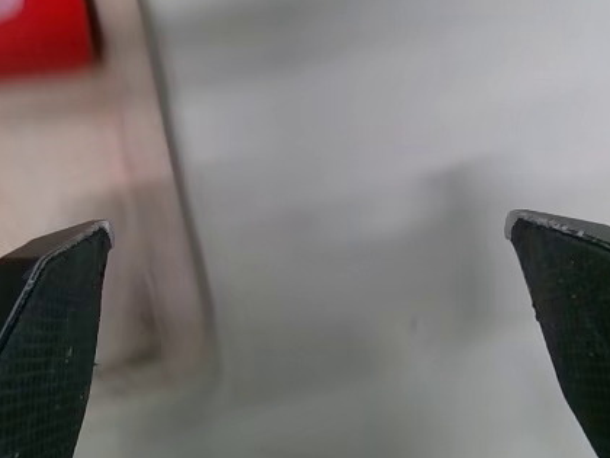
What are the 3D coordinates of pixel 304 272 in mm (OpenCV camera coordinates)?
(0, 10, 137)

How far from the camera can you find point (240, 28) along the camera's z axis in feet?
0.472

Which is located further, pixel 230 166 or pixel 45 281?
pixel 230 166

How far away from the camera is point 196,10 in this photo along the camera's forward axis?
0.140 meters

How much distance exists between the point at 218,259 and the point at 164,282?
14 mm

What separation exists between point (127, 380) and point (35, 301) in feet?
0.169

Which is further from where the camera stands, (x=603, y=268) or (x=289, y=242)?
(x=289, y=242)

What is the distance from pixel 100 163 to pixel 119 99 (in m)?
0.016

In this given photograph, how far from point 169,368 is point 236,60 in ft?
0.249

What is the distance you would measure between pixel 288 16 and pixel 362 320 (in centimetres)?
8.0

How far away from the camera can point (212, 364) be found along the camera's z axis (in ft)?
0.402

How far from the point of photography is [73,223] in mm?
118

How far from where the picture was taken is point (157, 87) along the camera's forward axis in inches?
5.23

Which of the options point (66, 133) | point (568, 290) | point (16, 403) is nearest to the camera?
point (16, 403)

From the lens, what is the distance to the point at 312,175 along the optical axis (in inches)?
5.62

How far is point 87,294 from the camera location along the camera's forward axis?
0.286 ft

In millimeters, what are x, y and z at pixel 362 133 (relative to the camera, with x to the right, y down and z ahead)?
(15, -25, 149)

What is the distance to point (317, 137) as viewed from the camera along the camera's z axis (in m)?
0.145

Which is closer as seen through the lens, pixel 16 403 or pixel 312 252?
pixel 16 403

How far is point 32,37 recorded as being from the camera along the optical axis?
11.3 cm

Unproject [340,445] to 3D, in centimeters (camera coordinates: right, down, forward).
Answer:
(0.8, 4.8, 13.1)

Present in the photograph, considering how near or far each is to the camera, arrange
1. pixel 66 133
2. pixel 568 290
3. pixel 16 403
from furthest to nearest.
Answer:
pixel 66 133 > pixel 568 290 > pixel 16 403
